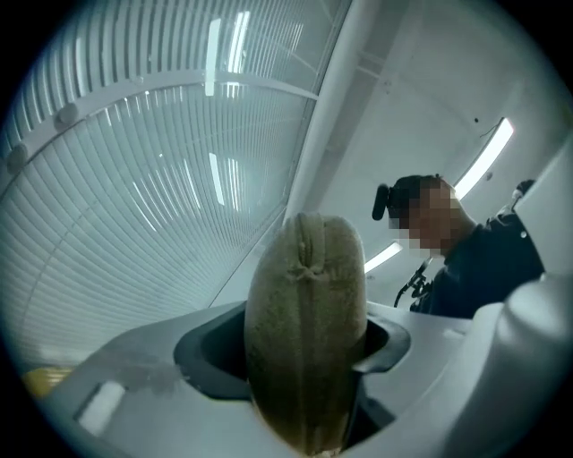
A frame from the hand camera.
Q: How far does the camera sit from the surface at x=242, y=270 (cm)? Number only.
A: 122.3
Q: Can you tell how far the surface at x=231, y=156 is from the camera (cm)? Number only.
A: 44.9
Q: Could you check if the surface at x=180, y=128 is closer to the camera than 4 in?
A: No.
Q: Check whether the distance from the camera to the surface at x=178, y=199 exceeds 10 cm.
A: Yes.
